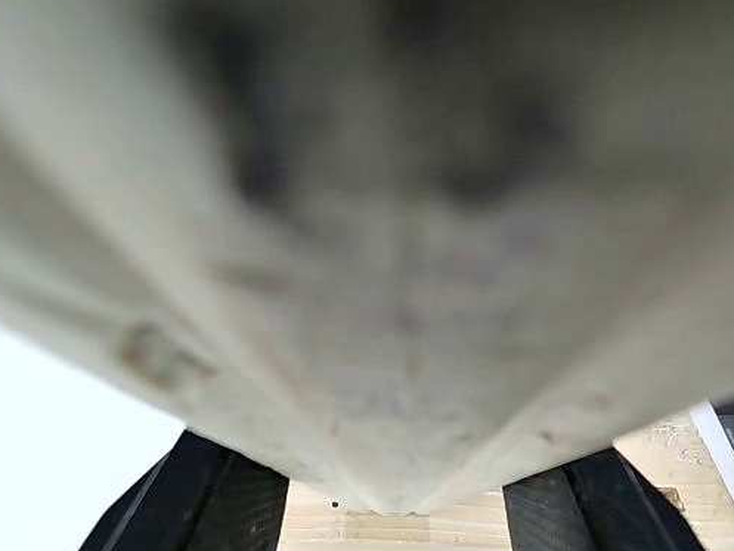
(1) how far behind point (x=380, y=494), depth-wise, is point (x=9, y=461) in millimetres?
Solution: 138
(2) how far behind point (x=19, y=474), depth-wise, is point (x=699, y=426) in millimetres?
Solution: 70
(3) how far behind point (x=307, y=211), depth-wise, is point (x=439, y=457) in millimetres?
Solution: 24
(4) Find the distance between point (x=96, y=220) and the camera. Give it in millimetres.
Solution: 40
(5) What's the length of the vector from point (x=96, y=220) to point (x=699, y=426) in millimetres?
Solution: 364
